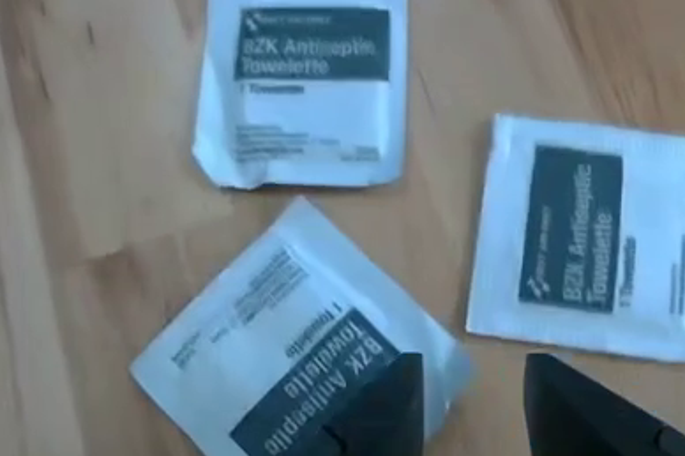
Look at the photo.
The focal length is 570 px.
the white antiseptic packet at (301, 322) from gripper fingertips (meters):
0.038
